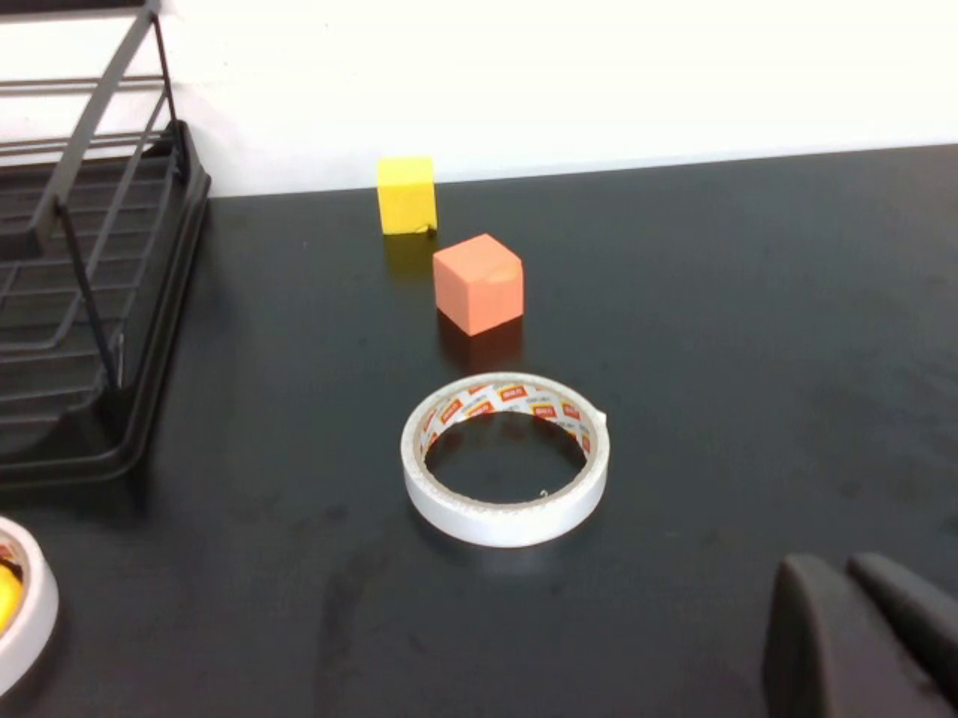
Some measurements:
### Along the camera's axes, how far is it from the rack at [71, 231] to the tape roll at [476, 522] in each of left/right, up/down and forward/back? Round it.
7 in right, then 5 in down, then 0 in back

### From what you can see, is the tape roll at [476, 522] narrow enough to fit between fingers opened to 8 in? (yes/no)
Yes

